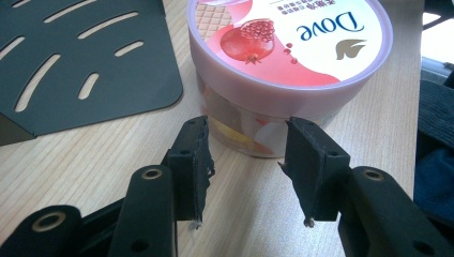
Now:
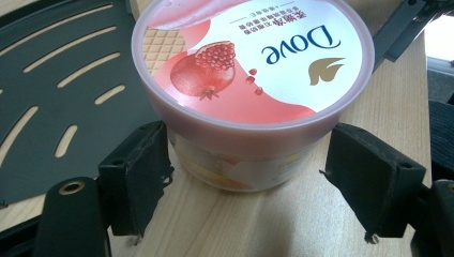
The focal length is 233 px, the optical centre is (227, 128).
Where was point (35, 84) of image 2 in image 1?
[56, 34]
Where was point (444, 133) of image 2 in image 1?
[432, 108]
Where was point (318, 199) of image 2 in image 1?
hidden
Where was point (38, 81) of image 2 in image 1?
[58, 32]
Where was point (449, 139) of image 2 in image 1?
[435, 114]
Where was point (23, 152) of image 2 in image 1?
[47, 93]
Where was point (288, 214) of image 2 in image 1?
hidden
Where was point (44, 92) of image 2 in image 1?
[65, 42]
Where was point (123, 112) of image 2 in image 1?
[142, 65]
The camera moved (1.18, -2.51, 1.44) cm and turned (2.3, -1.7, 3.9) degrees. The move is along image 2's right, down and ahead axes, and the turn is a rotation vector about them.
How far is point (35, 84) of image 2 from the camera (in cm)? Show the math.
Same point in image 1: (56, 34)
Lens distortion: small
With the camera's turn undone = (56, 34) rotated by (-2.3, 1.7, -3.9) degrees = (63, 58)
Disparity in x = 63 - 35 = 28 px
Pixels from centre = 63 - 227 = -164 px
Depth = (focal length * move right - pixels from centre * move ahead) / disparity = (233 * 1.18 - (-164) * 1.44) / 28 = (274.94 - (-236.16)) / 28 = 511.1 / 28 = 18.3 cm
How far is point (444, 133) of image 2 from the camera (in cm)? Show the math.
Same point in image 1: (432, 108)
Lens distortion: small
With the camera's turn undone = (432, 108) rotated by (-2.3, 1.7, -3.9) degrees = (442, 103)
Disparity in y = 103 - 133 = -30 px
Pixels from centre = 103 - 128 = -25 px
Depth = (focal length * move down - pixels from centre * move ahead) / disparity = (233 * (-2.51) - (-25) * 1.44) / (-30) = (-584.83 - (-36)) / (-30) = -548.83 / (-30) = 18.3 cm
